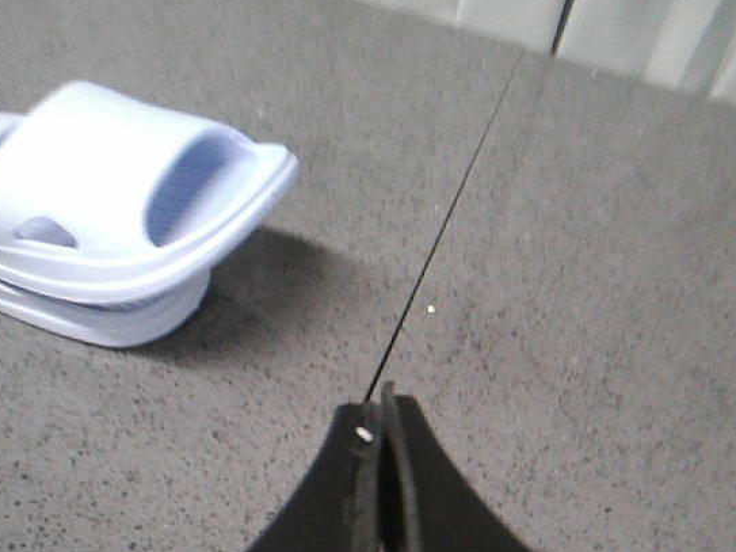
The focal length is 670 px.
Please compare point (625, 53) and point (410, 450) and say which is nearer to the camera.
point (410, 450)
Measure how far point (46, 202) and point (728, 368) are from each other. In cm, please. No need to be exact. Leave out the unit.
35
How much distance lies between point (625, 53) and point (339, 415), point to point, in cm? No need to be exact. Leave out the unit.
54
